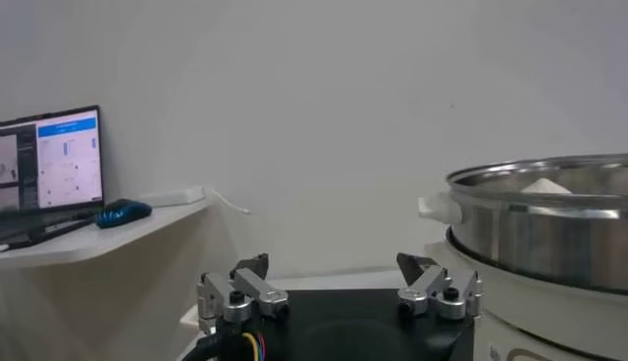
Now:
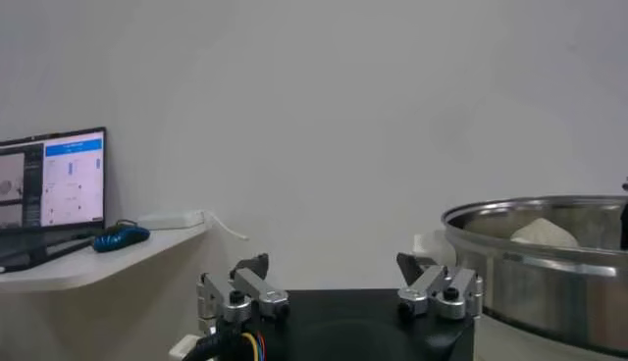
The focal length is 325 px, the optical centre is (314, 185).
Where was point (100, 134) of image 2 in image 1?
[94, 113]
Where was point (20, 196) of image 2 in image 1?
[14, 179]
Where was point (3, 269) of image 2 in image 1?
[7, 246]
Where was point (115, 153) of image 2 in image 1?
[110, 132]
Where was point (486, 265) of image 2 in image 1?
[492, 218]
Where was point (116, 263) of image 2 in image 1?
[120, 238]
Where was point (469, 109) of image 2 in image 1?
[468, 75]
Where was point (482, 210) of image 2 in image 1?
[485, 173]
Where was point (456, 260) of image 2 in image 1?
[462, 218]
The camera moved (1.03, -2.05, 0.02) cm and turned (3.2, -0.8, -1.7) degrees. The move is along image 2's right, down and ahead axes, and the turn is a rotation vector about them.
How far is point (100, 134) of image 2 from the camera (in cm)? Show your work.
Match in image 1: (94, 113)
Lens distortion: small
Without the rotation = (94, 113) rotated by (-3.2, 0.8, 1.7) degrees = (105, 126)
Shift in y = 126 - 134 = -8 px, too small to triangulate
Depth ≈ 77.3 cm
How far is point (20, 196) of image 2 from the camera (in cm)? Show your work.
Match in image 1: (14, 179)
Lens distortion: small
Without the rotation = (14, 179) rotated by (-3.2, 0.8, 1.7) degrees = (22, 188)
Shift in y = 188 - 196 = -8 px, too small to triangulate
Depth ≈ 78.8 cm
